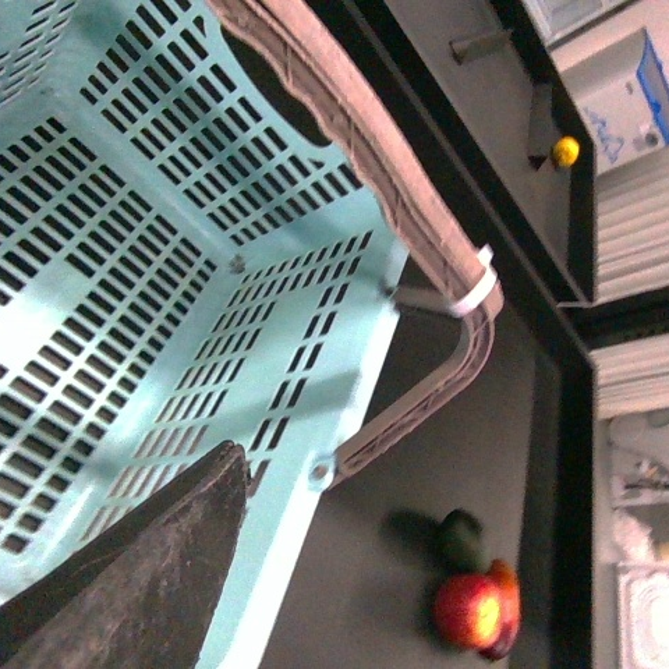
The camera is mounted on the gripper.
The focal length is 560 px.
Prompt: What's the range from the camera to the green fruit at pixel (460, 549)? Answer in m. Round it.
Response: Approx. 0.65m

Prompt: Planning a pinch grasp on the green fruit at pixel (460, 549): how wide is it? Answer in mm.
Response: Approx. 54mm

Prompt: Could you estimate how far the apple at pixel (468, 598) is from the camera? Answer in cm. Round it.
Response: Approx. 61cm

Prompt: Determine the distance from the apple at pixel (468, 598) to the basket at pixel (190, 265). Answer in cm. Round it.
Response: Approx. 45cm

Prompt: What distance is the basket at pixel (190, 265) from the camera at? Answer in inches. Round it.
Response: Approx. 19in

